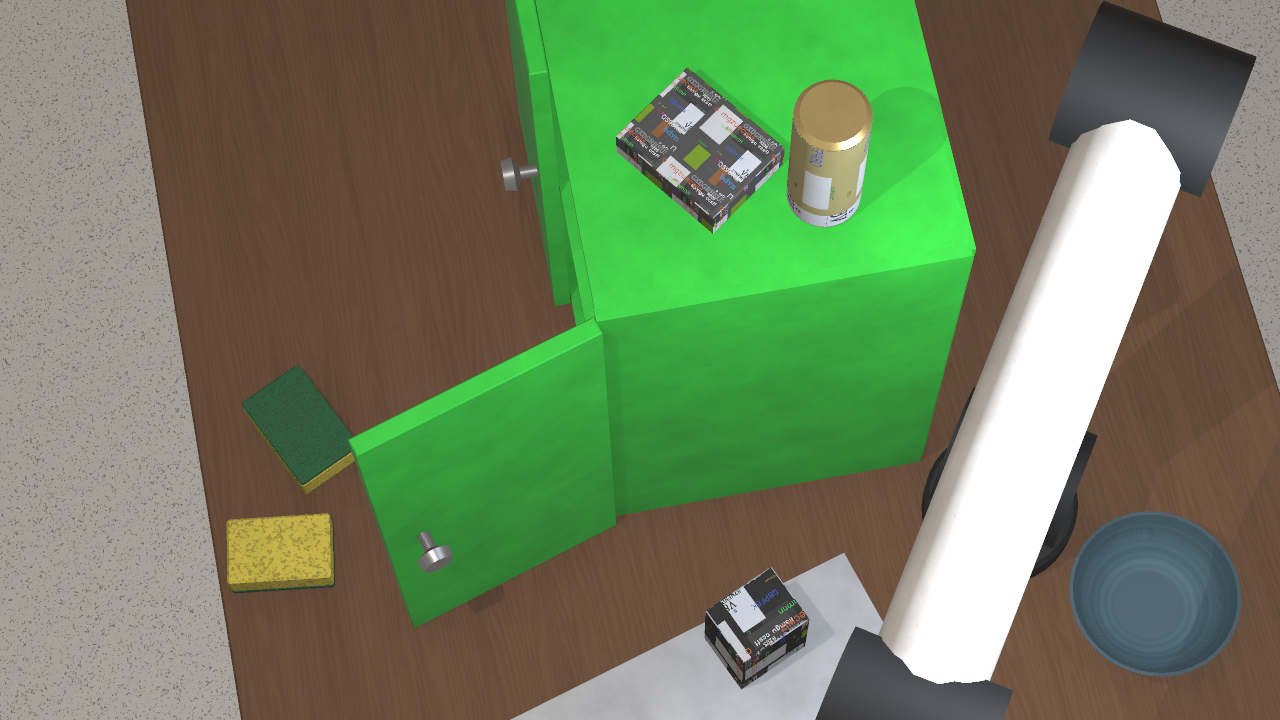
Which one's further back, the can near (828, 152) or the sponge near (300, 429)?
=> The sponge lies farther out.
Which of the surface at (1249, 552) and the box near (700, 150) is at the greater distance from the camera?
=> The surface at (1249, 552) is deeper.
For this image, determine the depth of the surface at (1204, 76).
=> It's about 5.7 feet away.
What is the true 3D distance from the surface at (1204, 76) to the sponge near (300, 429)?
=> Close to 3.0 feet.
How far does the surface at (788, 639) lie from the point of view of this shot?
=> About 7.3 feet.
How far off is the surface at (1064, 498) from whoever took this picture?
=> Maybe 7.1 feet.
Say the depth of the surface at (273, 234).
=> Approximately 7.9 feet.
